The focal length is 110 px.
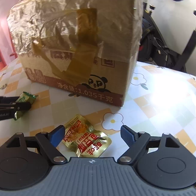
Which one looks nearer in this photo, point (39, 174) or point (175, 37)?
point (39, 174)

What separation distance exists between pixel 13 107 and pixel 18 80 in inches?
7.22

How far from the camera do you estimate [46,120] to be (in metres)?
0.192

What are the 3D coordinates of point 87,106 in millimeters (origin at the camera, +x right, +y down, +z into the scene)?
(-19, 16, 210)

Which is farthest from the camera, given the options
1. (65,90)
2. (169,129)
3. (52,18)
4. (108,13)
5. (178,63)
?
(178,63)

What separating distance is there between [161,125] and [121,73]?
0.379ft

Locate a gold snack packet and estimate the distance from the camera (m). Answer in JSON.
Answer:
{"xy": [85, 139], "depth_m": 0.161}

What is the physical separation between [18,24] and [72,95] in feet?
0.637

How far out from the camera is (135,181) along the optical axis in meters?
0.039

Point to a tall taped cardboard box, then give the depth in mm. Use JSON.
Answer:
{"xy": [78, 60], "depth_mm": 129}

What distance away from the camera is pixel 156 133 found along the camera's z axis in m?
0.162

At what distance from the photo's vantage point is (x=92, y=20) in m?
0.111

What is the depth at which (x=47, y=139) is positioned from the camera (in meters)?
0.076

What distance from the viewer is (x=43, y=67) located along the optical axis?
0.213 meters

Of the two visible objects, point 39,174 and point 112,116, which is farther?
point 112,116

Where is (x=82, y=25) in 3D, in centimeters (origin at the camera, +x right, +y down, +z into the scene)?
(-1.8, -9.1, 11.8)

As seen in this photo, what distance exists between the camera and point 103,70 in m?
0.159

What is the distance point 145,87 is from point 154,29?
31.40 inches

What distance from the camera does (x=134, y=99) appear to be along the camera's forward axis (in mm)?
217
